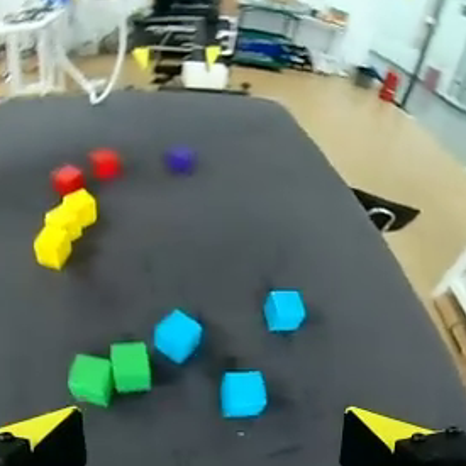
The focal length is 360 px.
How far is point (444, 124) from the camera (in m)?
3.22
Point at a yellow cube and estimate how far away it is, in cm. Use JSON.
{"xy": [51, 244], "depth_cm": 34.6}
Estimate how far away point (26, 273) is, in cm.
35.2
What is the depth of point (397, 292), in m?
0.44
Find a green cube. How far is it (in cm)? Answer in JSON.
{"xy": [131, 360], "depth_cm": 28.3}
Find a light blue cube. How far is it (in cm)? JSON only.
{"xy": [285, 309], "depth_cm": 34.9}
